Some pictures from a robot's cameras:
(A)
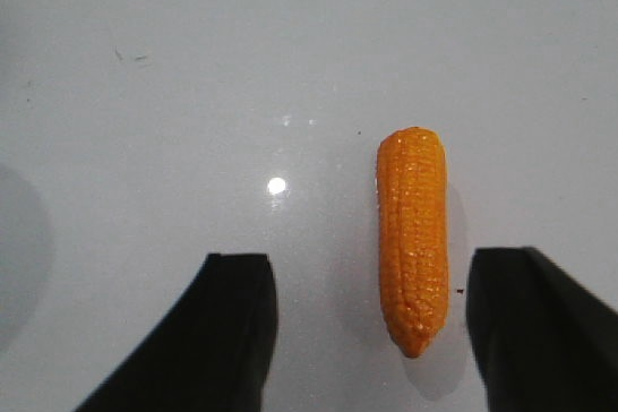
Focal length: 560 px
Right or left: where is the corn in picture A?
Right
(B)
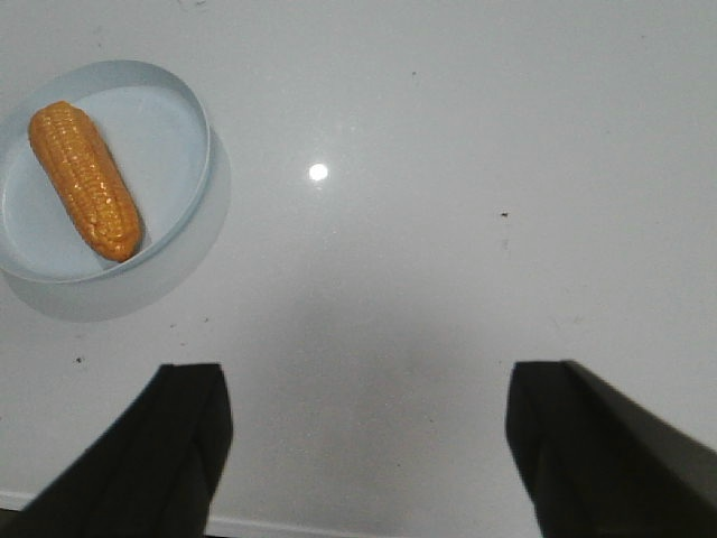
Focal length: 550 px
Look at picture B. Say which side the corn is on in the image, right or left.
Left
